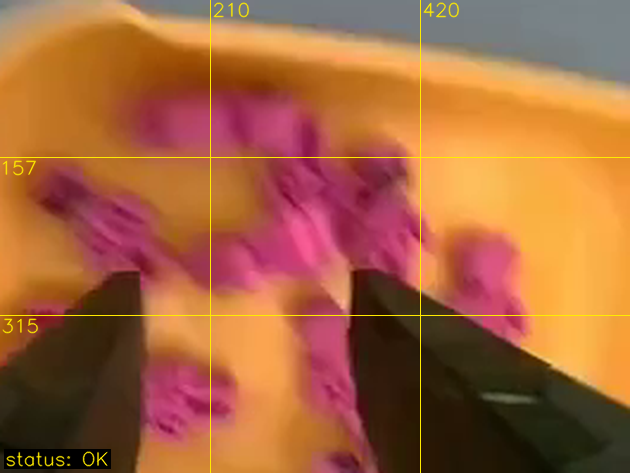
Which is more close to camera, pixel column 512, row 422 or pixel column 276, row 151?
pixel column 512, row 422

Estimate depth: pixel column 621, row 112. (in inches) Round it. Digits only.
6

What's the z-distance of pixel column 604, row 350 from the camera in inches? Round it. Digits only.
7

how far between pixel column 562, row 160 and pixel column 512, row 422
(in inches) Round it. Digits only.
5

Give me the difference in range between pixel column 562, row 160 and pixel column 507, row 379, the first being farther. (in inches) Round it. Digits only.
4

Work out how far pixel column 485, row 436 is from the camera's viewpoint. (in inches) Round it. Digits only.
3

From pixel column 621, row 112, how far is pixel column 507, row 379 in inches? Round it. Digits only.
3

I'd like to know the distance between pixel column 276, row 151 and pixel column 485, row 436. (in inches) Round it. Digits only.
4

